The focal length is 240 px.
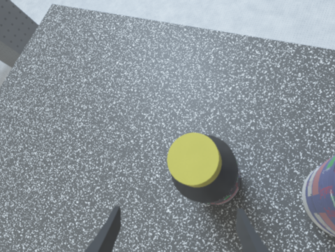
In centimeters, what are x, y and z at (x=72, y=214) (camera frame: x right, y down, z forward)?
(-10.1, 9.3, 26.0)

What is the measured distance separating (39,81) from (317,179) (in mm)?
350

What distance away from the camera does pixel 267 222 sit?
7.82 inches

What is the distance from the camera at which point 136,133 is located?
26.7 centimetres

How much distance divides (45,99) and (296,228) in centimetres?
32.2

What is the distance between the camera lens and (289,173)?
0.205 meters

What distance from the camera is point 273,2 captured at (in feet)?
4.033

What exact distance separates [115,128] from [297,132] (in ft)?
0.615

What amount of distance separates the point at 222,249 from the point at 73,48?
1.023 ft

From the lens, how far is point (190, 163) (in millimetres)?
136

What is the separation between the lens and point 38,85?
0.342 m

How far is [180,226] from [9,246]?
0.647ft

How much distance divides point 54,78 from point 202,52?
8.10 inches

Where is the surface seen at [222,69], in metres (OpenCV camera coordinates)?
(0.060, -0.061, 0.258)

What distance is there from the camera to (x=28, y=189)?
289 mm

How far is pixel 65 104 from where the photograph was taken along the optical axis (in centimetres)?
31.5

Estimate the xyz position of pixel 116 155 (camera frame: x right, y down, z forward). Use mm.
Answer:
(-56, 32, 266)

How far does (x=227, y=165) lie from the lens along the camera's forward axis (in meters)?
0.148
